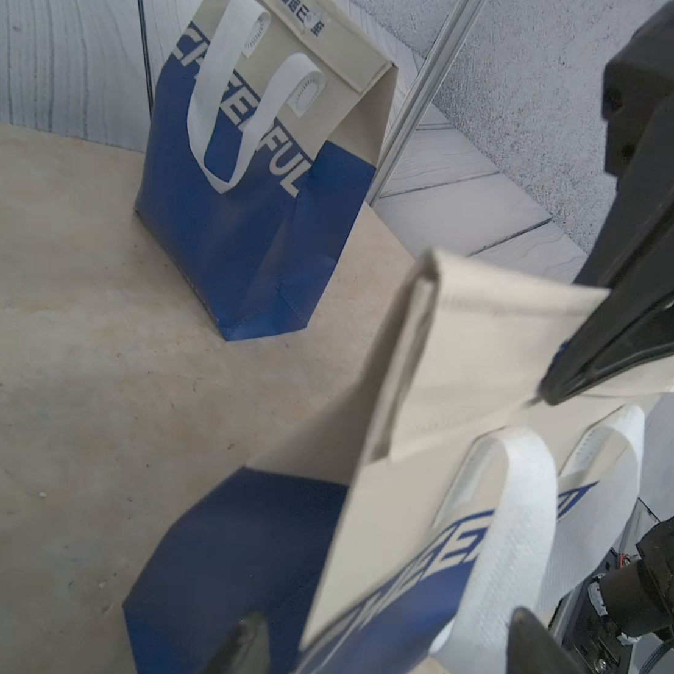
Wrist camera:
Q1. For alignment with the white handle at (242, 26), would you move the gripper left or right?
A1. Left.

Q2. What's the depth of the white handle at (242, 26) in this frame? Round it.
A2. 0.32 metres.

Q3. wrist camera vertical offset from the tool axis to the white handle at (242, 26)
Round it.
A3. 0.18 metres up.

